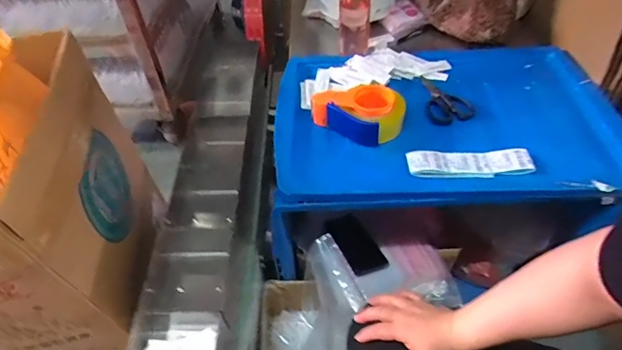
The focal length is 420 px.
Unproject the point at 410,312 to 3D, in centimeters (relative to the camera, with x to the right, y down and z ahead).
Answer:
(13.4, 18.7, 56.2)

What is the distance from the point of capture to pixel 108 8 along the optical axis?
1109mm

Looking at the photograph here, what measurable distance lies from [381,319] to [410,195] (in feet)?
0.724

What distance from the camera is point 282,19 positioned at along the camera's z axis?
1830 millimetres

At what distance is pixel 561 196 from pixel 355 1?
1.977 ft

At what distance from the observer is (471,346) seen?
50.4 cm

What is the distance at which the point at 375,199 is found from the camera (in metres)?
0.708

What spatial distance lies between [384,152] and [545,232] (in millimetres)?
445

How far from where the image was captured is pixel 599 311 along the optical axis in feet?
1.345

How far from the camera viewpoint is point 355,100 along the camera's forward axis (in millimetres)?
811

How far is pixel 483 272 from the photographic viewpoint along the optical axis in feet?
3.309

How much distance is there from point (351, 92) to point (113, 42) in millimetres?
747

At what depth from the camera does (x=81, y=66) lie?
838 millimetres

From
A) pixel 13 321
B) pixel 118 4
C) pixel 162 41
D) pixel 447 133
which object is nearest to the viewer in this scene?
pixel 13 321

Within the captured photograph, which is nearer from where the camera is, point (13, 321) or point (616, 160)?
point (13, 321)

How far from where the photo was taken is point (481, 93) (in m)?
0.931

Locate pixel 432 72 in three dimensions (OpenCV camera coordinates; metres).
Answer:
(0.276, -0.232, 0.971)

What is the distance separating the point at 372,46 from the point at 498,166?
1.581 ft

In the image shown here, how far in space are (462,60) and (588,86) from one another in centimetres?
26.0

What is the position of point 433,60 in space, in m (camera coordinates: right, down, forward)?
(0.280, -0.261, 0.980)

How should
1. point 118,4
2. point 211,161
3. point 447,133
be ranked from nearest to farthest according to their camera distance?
point 447,133, point 211,161, point 118,4

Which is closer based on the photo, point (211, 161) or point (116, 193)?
point (116, 193)
